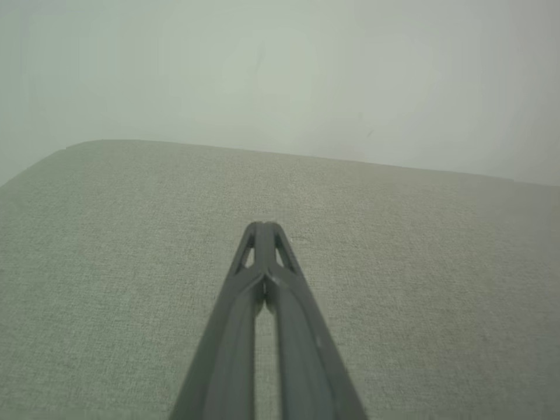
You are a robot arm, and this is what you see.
Between pixel (176, 44) and pixel (466, 161), the nearer to the camera turns out to be pixel (176, 44).
Of pixel (170, 169) and pixel (2, 18), the lower depth value goes to pixel (170, 169).
The distance separating pixel (170, 169) and pixel (88, 104) is roughly 394 millimeters.
distance from pixel (392, 385) to pixel (2, 18) is roughly 856 millimeters
Checking pixel (88, 104) against pixel (30, 381), the farther from the camera turns out to be pixel (88, 104).
